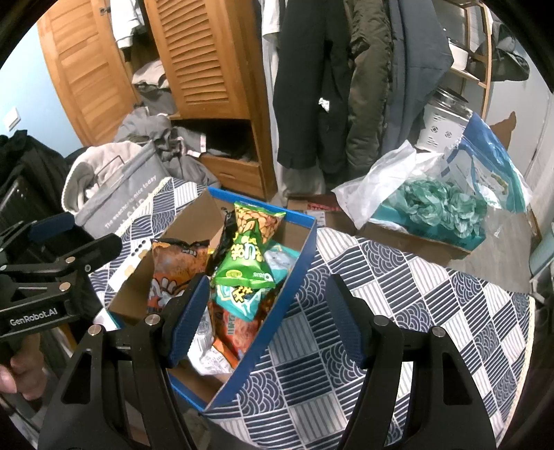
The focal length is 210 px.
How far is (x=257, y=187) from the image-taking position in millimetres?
922

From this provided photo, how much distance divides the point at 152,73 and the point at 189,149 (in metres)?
0.461

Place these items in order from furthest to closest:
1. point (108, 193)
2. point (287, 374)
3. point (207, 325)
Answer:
point (108, 193)
point (287, 374)
point (207, 325)

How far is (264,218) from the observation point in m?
0.299

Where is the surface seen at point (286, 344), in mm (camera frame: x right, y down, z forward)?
(29, 185, 292)

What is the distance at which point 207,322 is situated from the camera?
9.26 inches

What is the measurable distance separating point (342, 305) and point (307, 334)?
0.247 meters

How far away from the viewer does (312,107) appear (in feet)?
1.569

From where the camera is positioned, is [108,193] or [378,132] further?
[108,193]

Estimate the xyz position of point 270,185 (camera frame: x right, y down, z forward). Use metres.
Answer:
(0.012, -0.173, 0.934)

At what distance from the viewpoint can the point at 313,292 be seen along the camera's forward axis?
0.343m

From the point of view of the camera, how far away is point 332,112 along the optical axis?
47.9 centimetres

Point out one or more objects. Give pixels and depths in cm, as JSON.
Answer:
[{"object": "patterned navy-and-white cloth", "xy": [398, 277], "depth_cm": 32.6}]

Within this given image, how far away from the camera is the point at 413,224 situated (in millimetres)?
420

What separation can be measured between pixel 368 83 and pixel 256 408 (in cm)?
61.6

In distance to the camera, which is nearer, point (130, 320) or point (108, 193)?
point (130, 320)

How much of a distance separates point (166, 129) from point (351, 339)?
37.85 inches

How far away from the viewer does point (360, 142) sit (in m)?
0.442
